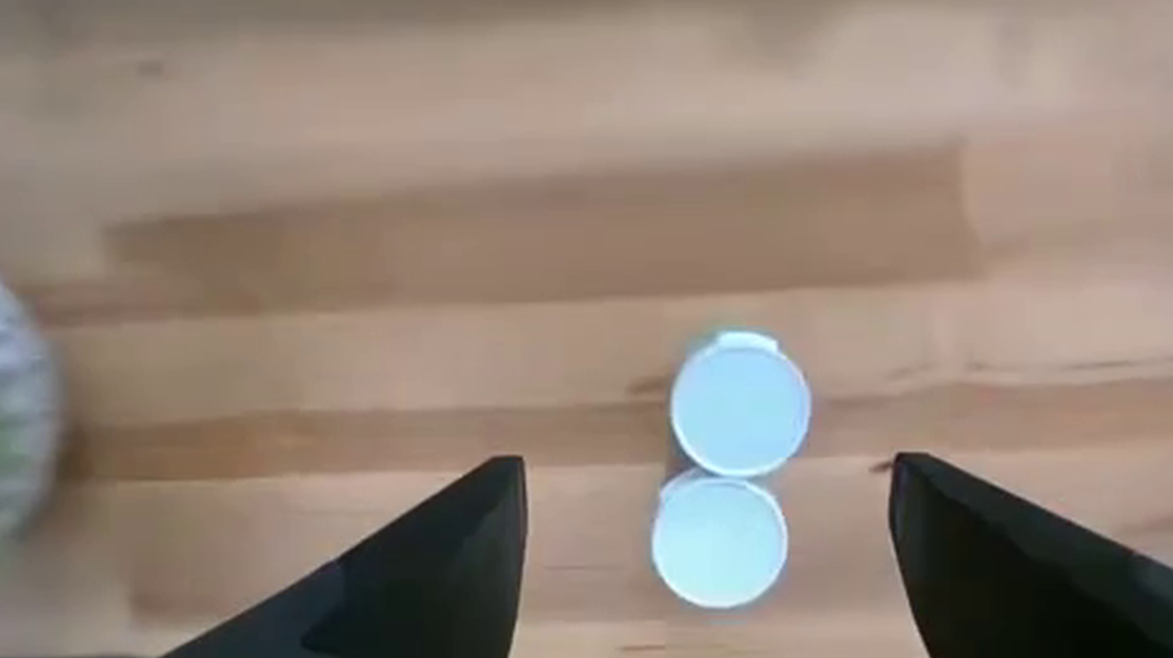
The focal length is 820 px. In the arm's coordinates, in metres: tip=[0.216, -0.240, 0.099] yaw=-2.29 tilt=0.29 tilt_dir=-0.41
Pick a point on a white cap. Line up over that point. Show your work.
White cap: pixel (740, 397)
Where the gripper would land: (717, 420)
Offset right in the picture ≈ 0.005 m
Offset up in the picture ≈ 0.004 m
Picture right, in the arm's axes = (cos(yaw), sin(yaw)) = (cos(-2.29), sin(-2.29)) = (-0.659, -0.752)
Picture up, in the arm's axes = (-sin(yaw), cos(yaw)) = (0.752, -0.659)
Move = offset right × picture right + offset up × picture up = 0.005 × (-0.659, -0.752) + 0.004 × (0.752, -0.659) = (0.000, -0.006) m
New position = tip + move = (0.216, -0.240) + (0.000, -0.006) = (0.216, -0.246) m
Length of the move = √(0.000² + (-0.006)²) = 0.006 m
Lined up before the move (within 0.02 m)? 0.006 < 0.02, so yes
